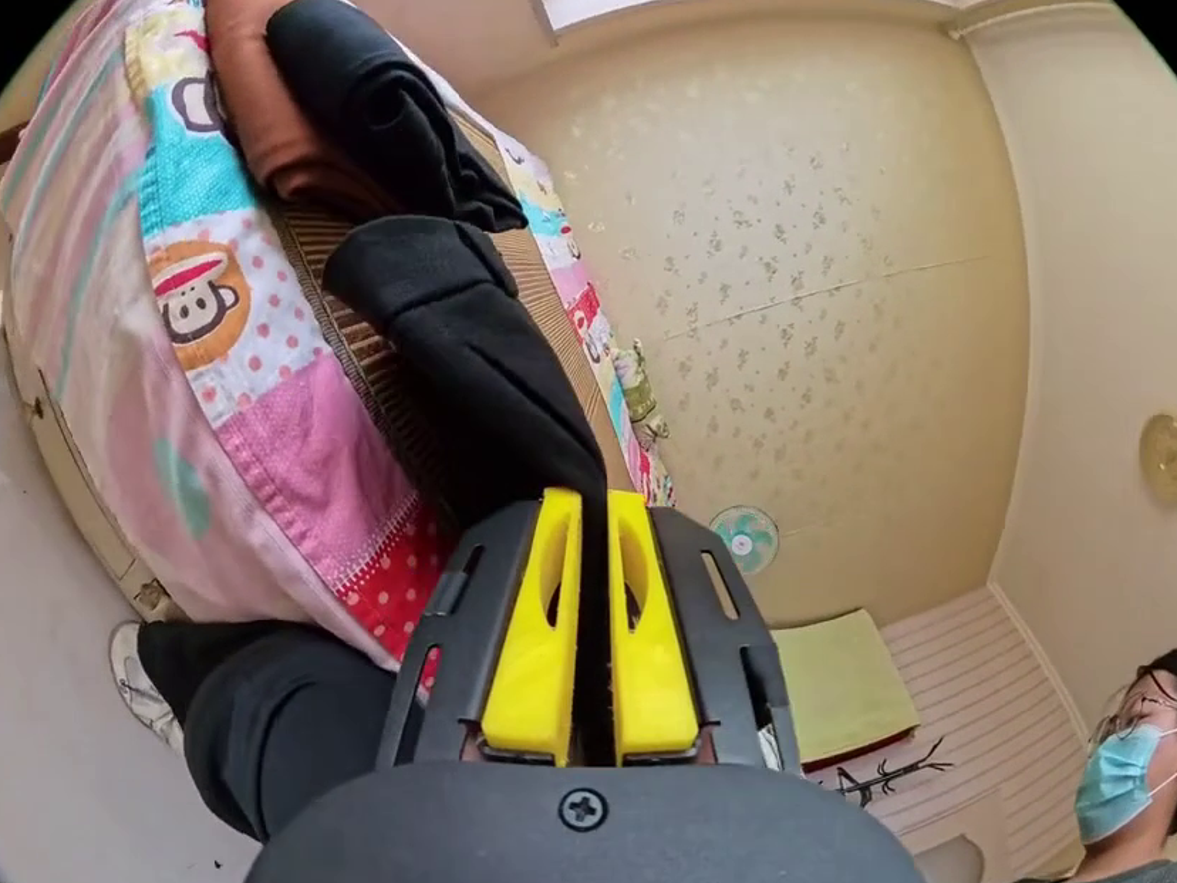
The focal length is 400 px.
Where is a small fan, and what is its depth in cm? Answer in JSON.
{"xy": [749, 533], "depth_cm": 214.7}
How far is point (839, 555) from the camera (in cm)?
257.1
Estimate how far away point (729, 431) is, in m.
2.181
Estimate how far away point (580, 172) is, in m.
1.534
